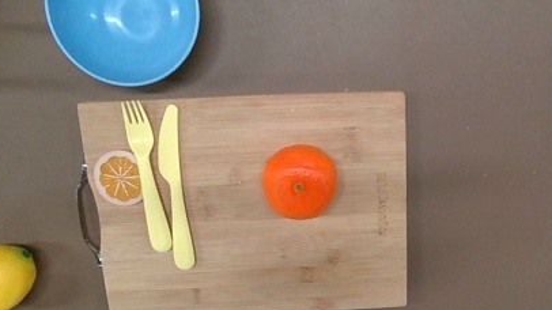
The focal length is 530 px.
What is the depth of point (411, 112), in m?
0.554
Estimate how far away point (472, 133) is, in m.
0.563
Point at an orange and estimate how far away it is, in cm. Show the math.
Location: (299, 181)
Endpoints: (299, 144), (299, 218)
Size in the image = 218 - 144 = 74 px
True size ≈ 7.1 cm
Depth = focal length * true size / size in the image = 530 * 7.1 / 74 = 50.9 cm
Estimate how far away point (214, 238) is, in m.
0.561
